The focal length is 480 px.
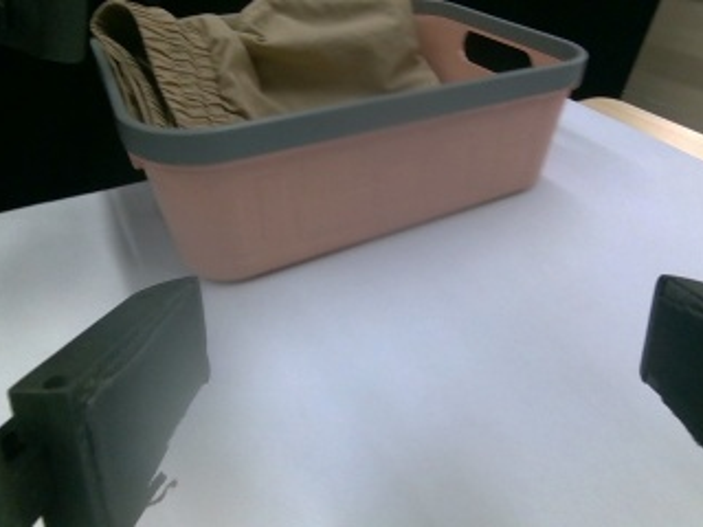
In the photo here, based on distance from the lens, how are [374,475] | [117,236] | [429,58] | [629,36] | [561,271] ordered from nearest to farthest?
[374,475] → [561,271] → [117,236] → [429,58] → [629,36]

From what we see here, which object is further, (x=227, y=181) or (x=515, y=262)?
(x=515, y=262)

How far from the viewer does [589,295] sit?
0.25 metres

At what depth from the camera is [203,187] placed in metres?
0.21

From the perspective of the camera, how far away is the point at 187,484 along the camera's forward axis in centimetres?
17.8

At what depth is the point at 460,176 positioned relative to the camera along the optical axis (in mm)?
282

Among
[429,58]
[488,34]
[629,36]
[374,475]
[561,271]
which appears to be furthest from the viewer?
[629,36]

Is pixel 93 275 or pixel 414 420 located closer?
pixel 414 420

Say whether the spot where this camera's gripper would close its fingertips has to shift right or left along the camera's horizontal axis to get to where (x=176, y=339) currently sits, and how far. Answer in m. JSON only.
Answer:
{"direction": "left", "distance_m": 0.045}

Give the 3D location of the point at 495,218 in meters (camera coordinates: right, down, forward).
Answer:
(0.093, -0.029, 0.302)

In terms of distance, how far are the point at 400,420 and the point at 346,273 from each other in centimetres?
9.4

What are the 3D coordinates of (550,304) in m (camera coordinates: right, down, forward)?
(0.104, 0.021, 0.242)

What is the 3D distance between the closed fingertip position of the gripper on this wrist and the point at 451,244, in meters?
0.18

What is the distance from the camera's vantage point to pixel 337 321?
0.24m

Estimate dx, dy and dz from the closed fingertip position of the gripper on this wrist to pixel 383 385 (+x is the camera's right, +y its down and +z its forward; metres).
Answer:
(-0.002, 0.047, 0.096)

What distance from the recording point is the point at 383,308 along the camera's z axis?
9.58 inches

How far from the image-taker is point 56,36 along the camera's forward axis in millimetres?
155

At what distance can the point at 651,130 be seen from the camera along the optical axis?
0.44 meters

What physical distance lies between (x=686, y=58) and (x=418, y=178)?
4.445ft

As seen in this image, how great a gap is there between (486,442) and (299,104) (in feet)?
0.89

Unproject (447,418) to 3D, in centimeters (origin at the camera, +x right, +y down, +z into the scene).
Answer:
(4.0, 6.4, 19.4)

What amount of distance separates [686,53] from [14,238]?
59.36 inches

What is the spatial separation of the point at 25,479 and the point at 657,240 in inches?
12.56

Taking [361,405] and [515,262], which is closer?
[361,405]

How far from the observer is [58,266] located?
27.5 centimetres

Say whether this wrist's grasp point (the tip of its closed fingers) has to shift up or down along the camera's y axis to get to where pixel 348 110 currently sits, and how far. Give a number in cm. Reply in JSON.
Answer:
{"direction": "up", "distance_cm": 7.5}

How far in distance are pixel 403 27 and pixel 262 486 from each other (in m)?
0.34
